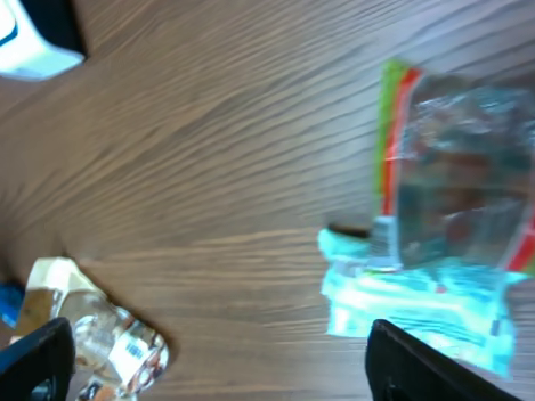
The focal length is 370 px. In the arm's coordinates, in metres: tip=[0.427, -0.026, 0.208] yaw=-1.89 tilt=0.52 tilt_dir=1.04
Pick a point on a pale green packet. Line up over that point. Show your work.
Pale green packet: at (443, 301)
Spot straight below the gripper: (362, 170)
Gap right in the picture ≈ 0.067 m
Gap up in the picture ≈ -0.085 m
Picture right, in the arm's axes = (cos(yaw), sin(yaw)) = (cos(-1.89), sin(-1.89)) = (-0.314, -0.949)
Picture up, in the arm's axes = (-sin(yaw), cos(yaw)) = (0.949, -0.314)
Move = gap right * picture right + gap up * picture up = 0.067 * (-0.314, -0.949) + (-0.085) * (0.949, -0.314) = (-0.102, -0.037) m
Goal = tip + move = (0.427, -0.026) + (-0.102, -0.037) = (0.325, -0.063) m
Distance to move = sqrt((-0.102)^2 + (-0.037)^2) = 0.109 m
Lined up already (within 0.02 m)? 0.109 >= 0.02, so no
